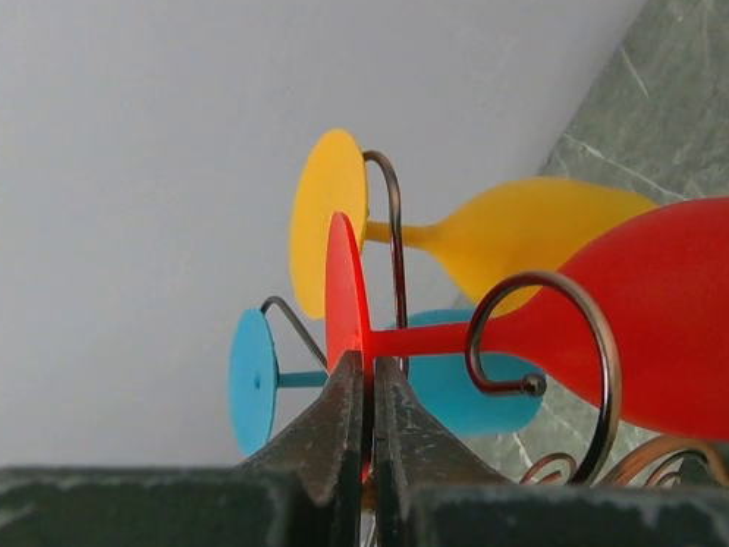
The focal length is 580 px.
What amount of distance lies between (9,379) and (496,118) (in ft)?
1.790

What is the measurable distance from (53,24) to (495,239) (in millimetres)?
340

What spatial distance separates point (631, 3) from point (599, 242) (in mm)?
447

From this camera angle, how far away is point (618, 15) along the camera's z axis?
518mm

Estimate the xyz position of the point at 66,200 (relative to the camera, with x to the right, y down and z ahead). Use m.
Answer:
(-0.245, -0.060, 0.477)

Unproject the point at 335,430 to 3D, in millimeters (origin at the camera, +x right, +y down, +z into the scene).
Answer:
(-5, 24, 89)

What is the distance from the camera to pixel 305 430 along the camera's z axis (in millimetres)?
89

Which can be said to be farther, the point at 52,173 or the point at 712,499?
the point at 52,173

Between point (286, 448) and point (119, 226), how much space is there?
0.476 m

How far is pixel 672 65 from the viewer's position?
48.2 cm

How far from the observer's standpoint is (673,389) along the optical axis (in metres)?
0.157

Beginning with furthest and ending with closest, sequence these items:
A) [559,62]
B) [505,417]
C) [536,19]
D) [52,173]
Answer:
[559,62]
[536,19]
[52,173]
[505,417]

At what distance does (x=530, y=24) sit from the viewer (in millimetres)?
498

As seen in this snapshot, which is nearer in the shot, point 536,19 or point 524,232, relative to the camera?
point 524,232

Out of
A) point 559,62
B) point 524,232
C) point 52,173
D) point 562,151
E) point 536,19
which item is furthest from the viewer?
point 562,151

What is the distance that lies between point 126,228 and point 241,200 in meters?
0.102

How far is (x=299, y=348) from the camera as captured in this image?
0.675m

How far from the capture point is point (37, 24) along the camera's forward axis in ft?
1.290

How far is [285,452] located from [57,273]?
20.14 inches

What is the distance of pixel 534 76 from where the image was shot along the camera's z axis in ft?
1.753

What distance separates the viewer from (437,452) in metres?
0.079

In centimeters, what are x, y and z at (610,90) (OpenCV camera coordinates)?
(23.2, -17.2, 53.6)

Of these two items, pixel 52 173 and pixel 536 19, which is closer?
pixel 52 173
